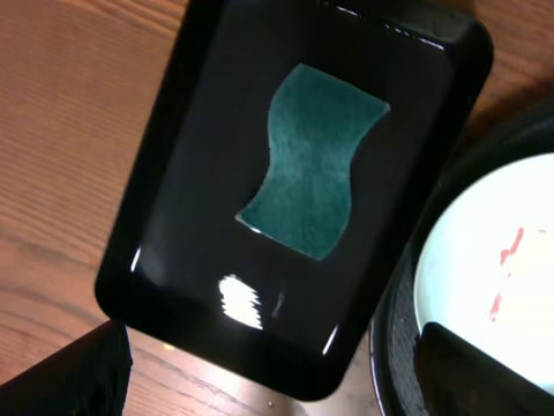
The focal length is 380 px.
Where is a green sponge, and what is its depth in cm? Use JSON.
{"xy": [324, 113], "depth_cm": 24.4}
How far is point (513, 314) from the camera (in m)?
0.276
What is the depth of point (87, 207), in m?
0.301
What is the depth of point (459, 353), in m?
0.072
